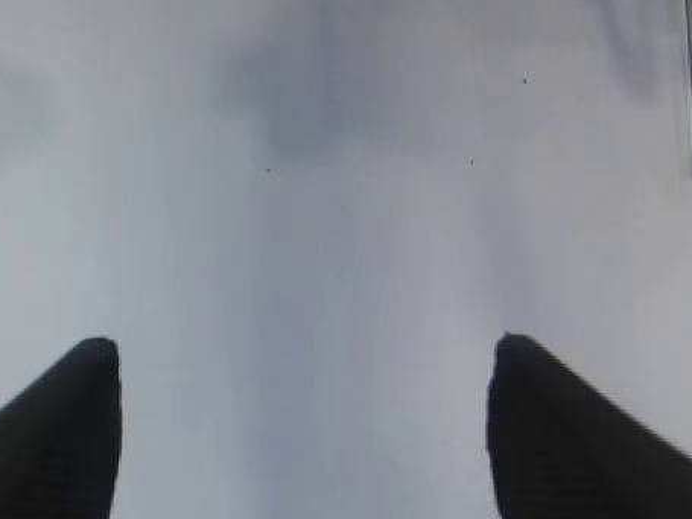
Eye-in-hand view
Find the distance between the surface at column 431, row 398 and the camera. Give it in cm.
31.5 centimetres from the camera.
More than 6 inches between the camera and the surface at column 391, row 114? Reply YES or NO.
YES
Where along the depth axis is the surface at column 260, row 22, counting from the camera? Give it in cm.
The depth is 27.9 centimetres.
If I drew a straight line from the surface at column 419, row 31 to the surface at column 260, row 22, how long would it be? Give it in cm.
I get 6.5 centimetres.
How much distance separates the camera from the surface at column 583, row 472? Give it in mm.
Depth: 91 millimetres.
